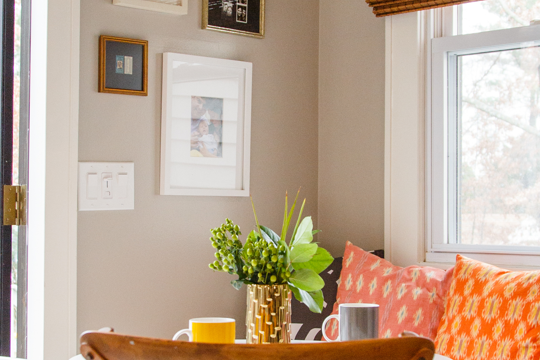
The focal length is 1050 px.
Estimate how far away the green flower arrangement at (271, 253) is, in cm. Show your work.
Opposite edges: (211, 263), (331, 262)
True size ≈ 24.1 cm
Size in pixels = √((331 - 211)² + (263 - 262)²) = 120 px
Distance from the camera = focal length × true size / size in pixels = 1050 × 24.1 / 120 = 210.9 cm
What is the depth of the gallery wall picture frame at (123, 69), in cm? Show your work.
Opposite edges: (123, 37), (123, 93)
True size ≈ 15.4 cm
Size in pixels = 93 - 37 = 56 px
Distance from the camera = focal length × true size / size in pixels = 1050 × 15.4 / 56 = 288.8 cm
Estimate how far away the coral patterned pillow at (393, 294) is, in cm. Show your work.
Opposite edges: (338, 283), (444, 309)
True size ≈ 30.6 cm
Size in pixels = √((444 - 338)² + (309 - 283)²) = 109 px
Distance from the camera = focal length × true size / size in pixels = 1050 × 30.6 / 109 = 294.8 cm
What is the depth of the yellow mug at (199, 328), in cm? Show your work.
Opposite edges: (172, 336), (235, 339)
True size ≈ 11.7 cm
Size in pixels = √((235 - 172)² + (339 - 336)²) = 63 px
Distance from the camera = focal length × true size / size in pixels = 1050 × 11.7 / 63 = 195.0 cm
